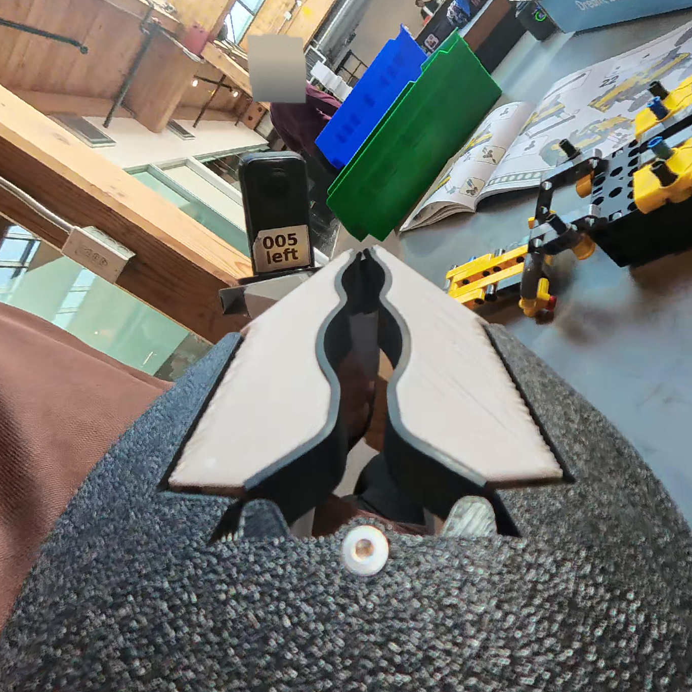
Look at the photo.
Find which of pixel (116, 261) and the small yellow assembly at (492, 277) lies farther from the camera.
pixel (116, 261)
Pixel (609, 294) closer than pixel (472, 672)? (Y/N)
N
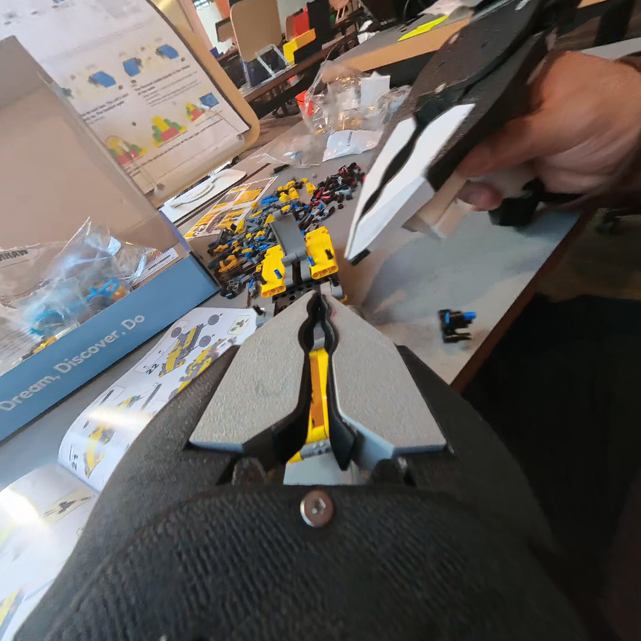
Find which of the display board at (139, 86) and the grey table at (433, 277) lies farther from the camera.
display board
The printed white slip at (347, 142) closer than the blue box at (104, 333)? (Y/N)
N
